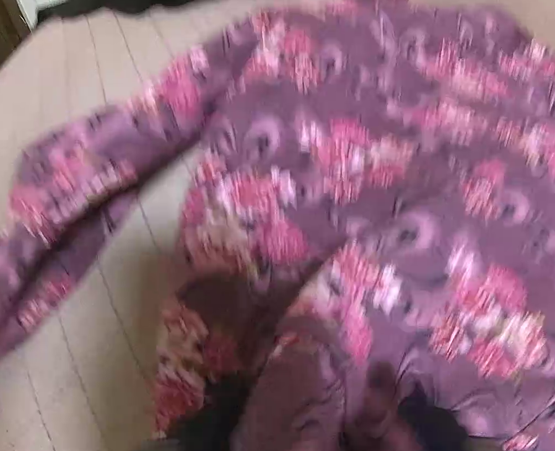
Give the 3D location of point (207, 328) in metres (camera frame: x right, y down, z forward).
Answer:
(-0.031, 0.044, 0.143)

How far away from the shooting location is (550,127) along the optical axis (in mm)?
201

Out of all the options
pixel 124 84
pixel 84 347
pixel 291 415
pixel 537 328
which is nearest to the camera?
pixel 291 415

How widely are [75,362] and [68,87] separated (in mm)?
288

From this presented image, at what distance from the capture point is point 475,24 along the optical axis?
0.253 meters

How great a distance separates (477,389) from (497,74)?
10.40 inches

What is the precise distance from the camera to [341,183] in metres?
0.175

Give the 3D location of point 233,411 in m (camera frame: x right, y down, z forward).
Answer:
(-0.013, 0.049, 0.082)

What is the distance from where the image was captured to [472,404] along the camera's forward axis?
0.349 feet

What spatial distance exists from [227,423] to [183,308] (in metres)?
0.079

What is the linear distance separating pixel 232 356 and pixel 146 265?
0.330ft

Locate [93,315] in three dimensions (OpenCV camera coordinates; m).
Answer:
(-0.123, 0.052, 0.196)

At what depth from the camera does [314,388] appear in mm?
92

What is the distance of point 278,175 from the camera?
178mm

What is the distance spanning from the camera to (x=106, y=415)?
0.547 feet

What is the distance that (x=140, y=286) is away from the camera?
0.656ft

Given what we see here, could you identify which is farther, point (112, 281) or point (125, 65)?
point (125, 65)

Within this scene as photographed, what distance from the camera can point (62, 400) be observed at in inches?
6.86

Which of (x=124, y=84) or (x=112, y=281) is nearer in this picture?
(x=112, y=281)

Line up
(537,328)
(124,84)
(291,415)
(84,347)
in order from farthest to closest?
(124,84) > (84,347) > (537,328) > (291,415)

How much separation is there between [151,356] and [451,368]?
160 millimetres

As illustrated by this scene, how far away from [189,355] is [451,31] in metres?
0.327
